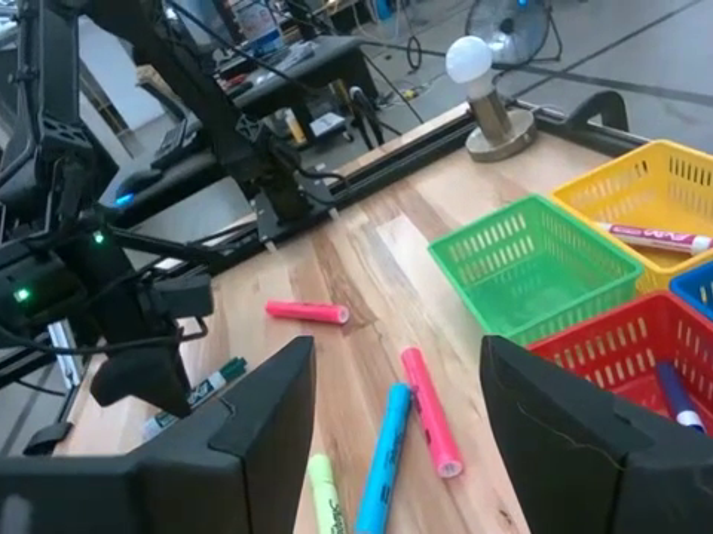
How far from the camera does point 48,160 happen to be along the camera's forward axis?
0.394 m

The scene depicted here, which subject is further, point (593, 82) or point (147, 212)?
point (593, 82)

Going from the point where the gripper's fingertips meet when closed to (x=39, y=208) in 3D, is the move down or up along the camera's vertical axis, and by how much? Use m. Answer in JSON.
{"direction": "up", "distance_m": 0.068}

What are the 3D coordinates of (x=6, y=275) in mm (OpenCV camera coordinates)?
(-271, 6, 367)

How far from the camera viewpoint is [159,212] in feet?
3.735

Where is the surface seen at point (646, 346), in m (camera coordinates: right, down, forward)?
(0.189, 0.052, 0.313)

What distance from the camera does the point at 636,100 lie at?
97.17 inches

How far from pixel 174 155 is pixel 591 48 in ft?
10.277

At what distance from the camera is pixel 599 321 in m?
0.303

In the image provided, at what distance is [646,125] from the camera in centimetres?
224.1

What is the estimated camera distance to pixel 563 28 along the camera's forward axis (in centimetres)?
379.9

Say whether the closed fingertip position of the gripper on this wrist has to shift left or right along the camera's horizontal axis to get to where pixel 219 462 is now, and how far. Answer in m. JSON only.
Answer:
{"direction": "left", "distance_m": 0.025}

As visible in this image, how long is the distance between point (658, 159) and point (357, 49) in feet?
2.849

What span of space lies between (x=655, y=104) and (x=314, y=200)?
2.344 m

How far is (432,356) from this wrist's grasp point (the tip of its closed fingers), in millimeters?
317

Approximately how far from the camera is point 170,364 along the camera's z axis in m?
0.418

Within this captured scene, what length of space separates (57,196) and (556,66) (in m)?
3.532

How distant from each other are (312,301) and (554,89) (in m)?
2.947

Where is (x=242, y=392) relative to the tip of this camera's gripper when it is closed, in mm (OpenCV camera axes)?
(-28, 1, -33)

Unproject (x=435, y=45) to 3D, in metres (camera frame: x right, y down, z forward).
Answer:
(0.703, -1.967, 4.267)

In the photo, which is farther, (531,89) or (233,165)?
(531,89)

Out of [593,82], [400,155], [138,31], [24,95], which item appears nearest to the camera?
[24,95]

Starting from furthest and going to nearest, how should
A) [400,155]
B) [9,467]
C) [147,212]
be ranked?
[147,212]
[400,155]
[9,467]

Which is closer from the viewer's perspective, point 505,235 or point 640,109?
point 505,235

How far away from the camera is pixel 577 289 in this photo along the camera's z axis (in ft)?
1.327

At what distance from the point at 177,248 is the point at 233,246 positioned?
0.270 feet

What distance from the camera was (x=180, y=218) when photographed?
1.157 meters
